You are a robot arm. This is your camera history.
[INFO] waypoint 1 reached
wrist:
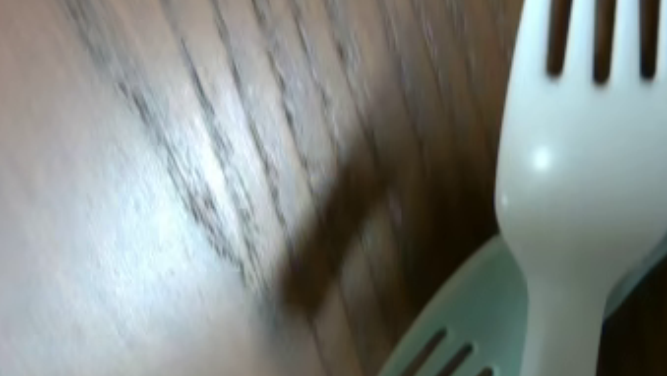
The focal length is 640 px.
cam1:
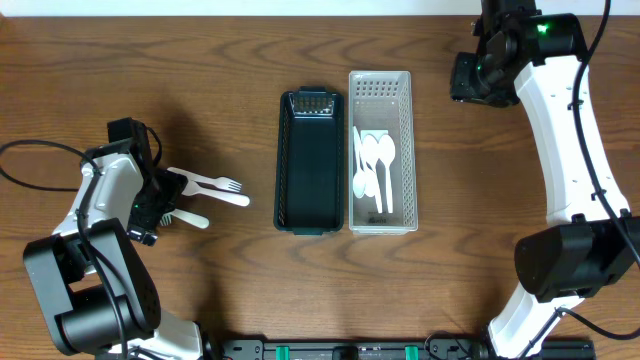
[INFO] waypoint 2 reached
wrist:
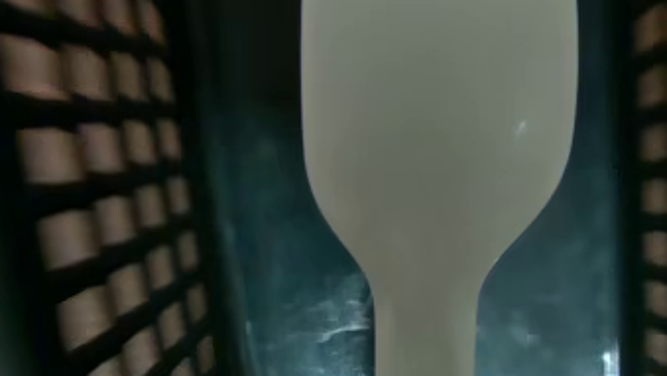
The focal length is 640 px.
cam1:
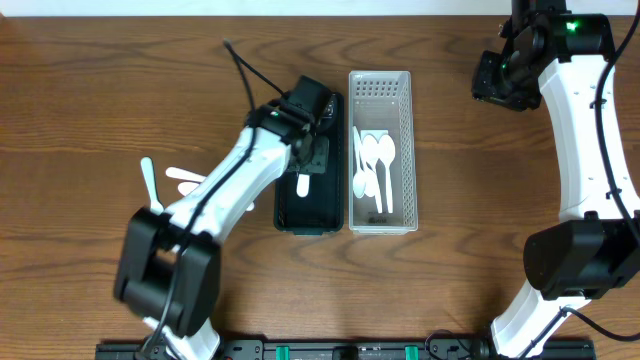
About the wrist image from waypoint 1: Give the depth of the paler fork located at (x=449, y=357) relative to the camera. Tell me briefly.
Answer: The z-distance from the camera to the paler fork located at (x=449, y=357) is 0.113 m.
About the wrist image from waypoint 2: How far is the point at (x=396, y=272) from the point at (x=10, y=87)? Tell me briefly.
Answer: Measured point to point, the point at (x=396, y=272) and the point at (x=10, y=87) are 0.058 m apart.
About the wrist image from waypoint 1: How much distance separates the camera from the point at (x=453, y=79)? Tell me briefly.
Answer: The point at (x=453, y=79) sits 0.103 m from the camera.
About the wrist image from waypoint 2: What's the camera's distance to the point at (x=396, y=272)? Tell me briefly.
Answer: The estimated depth of the point at (x=396, y=272) from the camera is 0.082 m.
